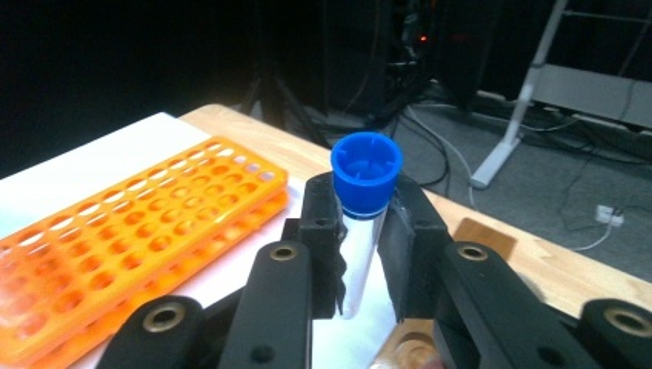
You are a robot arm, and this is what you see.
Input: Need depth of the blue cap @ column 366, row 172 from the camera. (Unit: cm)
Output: 7.3 cm.
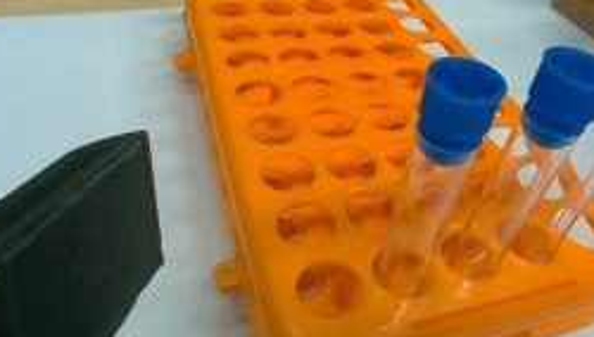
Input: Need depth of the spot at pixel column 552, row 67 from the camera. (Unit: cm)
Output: 10.2 cm.
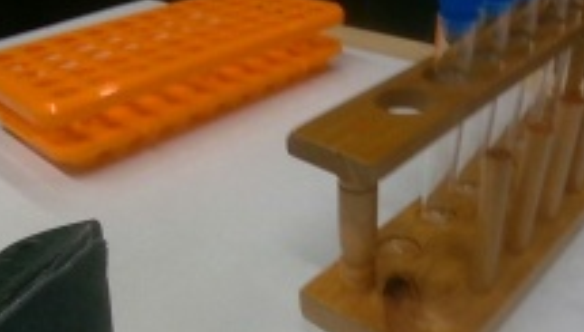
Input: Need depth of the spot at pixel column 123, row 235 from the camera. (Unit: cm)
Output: 30.4 cm.
